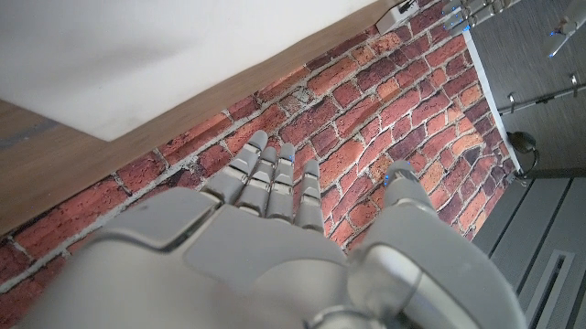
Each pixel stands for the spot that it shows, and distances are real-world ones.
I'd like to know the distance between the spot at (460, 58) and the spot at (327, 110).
Approximately 73 cm.
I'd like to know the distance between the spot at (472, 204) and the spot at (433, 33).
Approximately 67 cm.
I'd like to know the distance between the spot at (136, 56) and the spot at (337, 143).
Approximately 50 cm.
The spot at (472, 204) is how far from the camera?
Approximately 81 cm.
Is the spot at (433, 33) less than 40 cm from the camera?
No.
